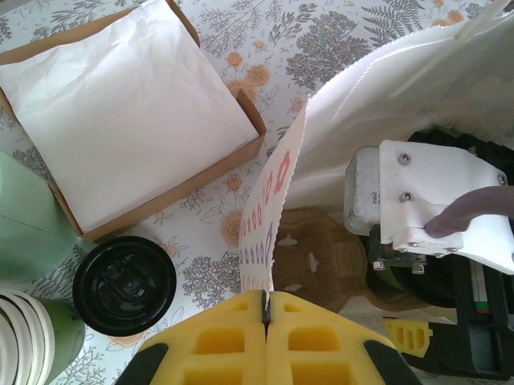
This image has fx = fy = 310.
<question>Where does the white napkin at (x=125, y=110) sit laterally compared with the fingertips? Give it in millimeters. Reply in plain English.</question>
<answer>Best guess: 144 mm left.</answer>
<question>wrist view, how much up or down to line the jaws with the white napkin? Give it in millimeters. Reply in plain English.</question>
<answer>7 mm up in the tool frame.</answer>
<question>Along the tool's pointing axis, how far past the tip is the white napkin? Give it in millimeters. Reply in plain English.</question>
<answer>That'd be 263 mm.</answer>
